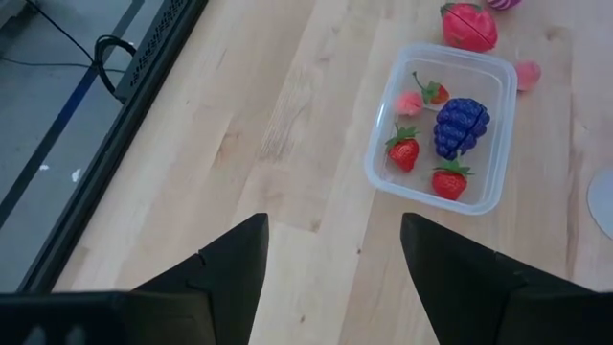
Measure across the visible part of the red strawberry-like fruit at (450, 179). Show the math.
Actual span ≈ 3.4 cm
Opposite edges: (435, 168), (464, 189)
Apparent span = √((464 - 435)² + (189 - 168)²) = 36 px
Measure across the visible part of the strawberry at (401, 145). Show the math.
Actual span ≈ 3.2 cm
Opposite edges: (389, 140), (418, 152)
Apparent span = √((418 - 389)² + (152 - 140)²) = 31 px
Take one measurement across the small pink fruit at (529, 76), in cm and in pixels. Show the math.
Actual span ≈ 3.2 cm
Opposite edges: (527, 60), (531, 89)
Apparent span = √((531 - 527)² + (89 - 60)²) = 29 px
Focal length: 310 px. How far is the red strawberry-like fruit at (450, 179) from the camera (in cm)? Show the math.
Depth = focal length × actual span / apparent span = 310 × 3.4 / 36 = 29.3 cm
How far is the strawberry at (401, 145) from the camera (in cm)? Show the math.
Depth = focal length × actual span / apparent span = 310 × 3.2 / 31 = 32.0 cm
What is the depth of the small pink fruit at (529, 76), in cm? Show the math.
Depth = focal length × actual span / apparent span = 310 × 3.2 / 29 = 34.2 cm
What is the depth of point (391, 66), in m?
0.39
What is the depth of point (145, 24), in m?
1.65
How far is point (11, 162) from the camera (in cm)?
140.3
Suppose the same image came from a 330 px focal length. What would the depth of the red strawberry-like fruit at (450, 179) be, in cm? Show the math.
Depth = focal length × actual span / apparent span = 330 × 3.4 / 36 = 31.2 cm
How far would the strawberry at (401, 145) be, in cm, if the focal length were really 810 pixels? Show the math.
Depth = focal length × actual span / apparent span = 810 × 3.2 / 31 = 83.6 cm
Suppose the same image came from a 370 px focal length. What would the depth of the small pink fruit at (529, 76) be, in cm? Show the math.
Depth = focal length × actual span / apparent span = 370 × 3.2 / 29 = 40.8 cm
